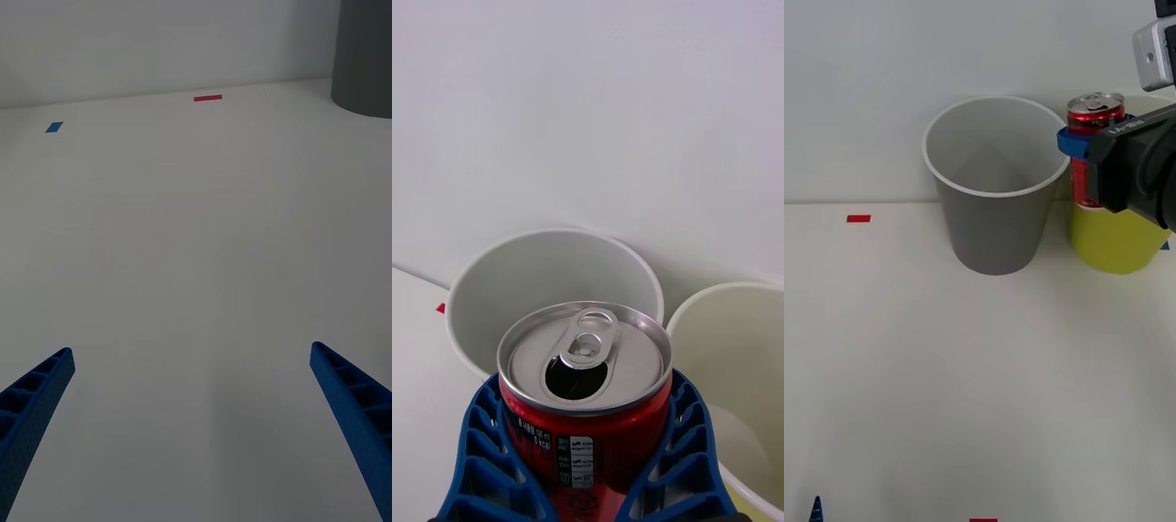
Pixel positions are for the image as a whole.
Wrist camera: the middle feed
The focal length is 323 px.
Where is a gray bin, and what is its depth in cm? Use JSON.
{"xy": [531, 285], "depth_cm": 40.7}
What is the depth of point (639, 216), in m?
0.350
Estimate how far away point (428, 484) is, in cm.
38.0
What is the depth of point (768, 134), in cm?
25.3
